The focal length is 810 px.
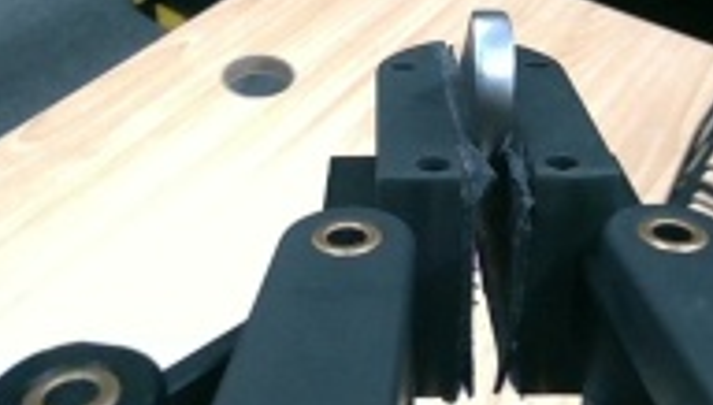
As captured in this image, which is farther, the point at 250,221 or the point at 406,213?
the point at 250,221

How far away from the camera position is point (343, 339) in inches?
2.53

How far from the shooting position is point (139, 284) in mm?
440

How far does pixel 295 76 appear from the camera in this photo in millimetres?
573

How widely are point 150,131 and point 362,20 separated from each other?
0.193m

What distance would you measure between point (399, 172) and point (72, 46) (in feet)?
5.693

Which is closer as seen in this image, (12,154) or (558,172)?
(558,172)

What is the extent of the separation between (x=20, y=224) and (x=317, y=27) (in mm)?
261

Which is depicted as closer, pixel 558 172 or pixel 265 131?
pixel 558 172

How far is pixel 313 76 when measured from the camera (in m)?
0.573

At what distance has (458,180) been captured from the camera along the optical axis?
0.272ft

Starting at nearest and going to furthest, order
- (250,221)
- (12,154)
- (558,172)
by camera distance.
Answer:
(558,172) < (250,221) < (12,154)

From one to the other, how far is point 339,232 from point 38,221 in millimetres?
428

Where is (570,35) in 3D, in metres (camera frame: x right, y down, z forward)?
(0.169, -0.132, 0.620)

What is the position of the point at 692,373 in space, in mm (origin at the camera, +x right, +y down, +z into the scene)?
(25, 13, 60)

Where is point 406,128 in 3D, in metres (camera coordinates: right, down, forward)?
(0.006, -0.009, 0.093)

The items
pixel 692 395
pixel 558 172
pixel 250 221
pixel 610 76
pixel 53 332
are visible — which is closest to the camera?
pixel 692 395

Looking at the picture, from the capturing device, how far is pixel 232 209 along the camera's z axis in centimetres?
48.1

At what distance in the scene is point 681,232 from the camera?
78 mm

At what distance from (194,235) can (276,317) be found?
16.00 inches

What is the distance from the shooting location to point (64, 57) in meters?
1.659

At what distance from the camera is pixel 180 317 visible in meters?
0.426

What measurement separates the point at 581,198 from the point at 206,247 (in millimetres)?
391
